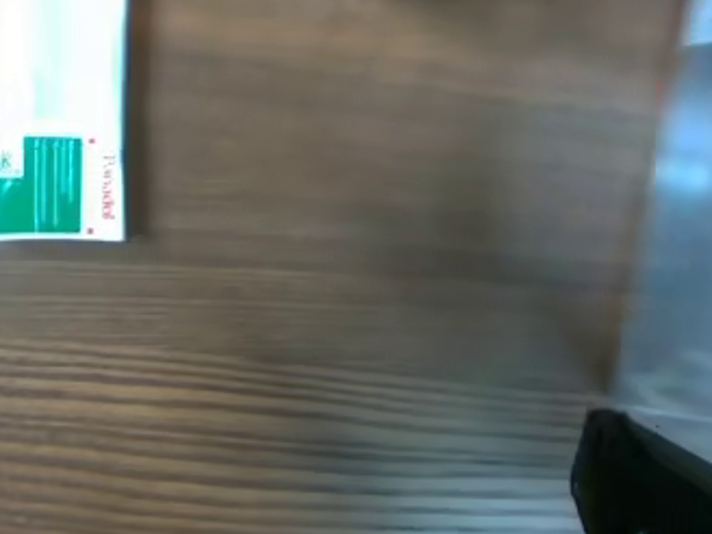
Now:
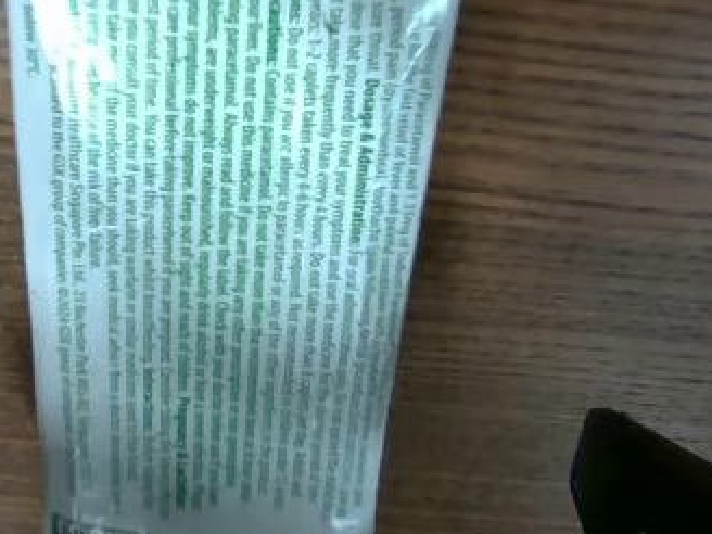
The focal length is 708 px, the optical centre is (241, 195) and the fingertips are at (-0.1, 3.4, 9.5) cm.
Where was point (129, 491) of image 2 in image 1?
[14, 110]
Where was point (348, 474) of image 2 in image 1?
[106, 102]
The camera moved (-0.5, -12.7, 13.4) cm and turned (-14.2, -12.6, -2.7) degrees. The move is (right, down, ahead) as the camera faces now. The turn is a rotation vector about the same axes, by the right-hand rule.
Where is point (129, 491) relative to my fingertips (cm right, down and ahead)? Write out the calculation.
In image 1: (14, 110)
Lens distortion: small
Without the rotation = (14, 110) rotated by (14.2, 12.6, 2.7) degrees = (177, -77)
Disparity in y = -77 - 491 = -568 px
Pixels from centre = -77 - 195 = -272 px
Depth = (focal length · move down - pixels from centre · move ahead) / disparity = (708 · (-12.7) - (-272) · 13.4) / (-568) = (-8991.6 - (-3644.8)) / (-568) = -5346.8 / (-568) = 9.4 cm
Right of the camera = (x - centre x) · depth / focal length = (129 - 241) · 9.4 / 708 = -1.5 cm
Down from the camera = (y - centre y) · depth / focal length = (491 - 195) · 9.4 / 708 = 3.9 cm
Offset = (right, down, depth) - fingertips = (-1.5, 3.9, 9.4) - (-0.1, 3.4, 9.5) = (-1.4, 0.5, -0.1) cm
Between the fingers? yes
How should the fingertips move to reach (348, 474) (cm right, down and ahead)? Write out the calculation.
In image 1: (106, 102)
Lens distortion: small
Without the rotation = (106, 102) rotated by (14.2, 12.6, 2.7) degrees = (269, -87)
Disparity in y = -87 - 474 = -561 px
Pixels from centre = -87 - 195 = -282 px
Depth = (focal length · move down - pixels from centre · move ahead) / disparity = (708 · (-12.7) - (-282) · 13.4) / (-561) = (-8991.6 - (-3778.8)) / (-561) = -5212.8 / (-561) = 9.3 cm
Right of the camera = (x - centre x) · depth / focal length = (348 - 241) · 9.3 / 708 = 1.4 cm
Down from the camera = (y - centre y) · depth / focal length = (474 - 195) · 9.3 / 708 = 3.7 cm
Offset = (right, down, depth) - fingertips = (1.4, 3.7, 9.3) - (-0.1, 3.4, 9.5) = (1.5, 0.3, -0.2) cm
Between the fingers? yes
